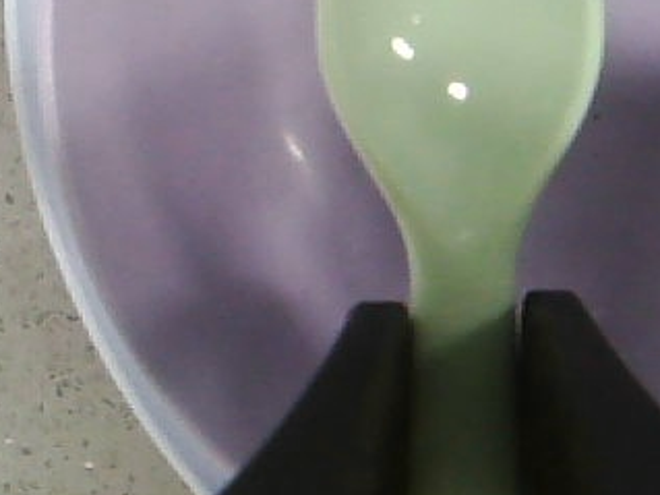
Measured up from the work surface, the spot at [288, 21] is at 20 millimetres.
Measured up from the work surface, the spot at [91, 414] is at 0 millimetres.
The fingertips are 63 millimetres off the work surface.
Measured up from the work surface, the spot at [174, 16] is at 36 millimetres.
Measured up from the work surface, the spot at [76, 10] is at 54 millimetres.
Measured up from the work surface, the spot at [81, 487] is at 0 millimetres.
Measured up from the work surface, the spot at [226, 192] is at 34 millimetres.
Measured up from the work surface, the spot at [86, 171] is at 56 millimetres.
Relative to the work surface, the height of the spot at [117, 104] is 49 millimetres.
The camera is 162 millimetres above the work surface.
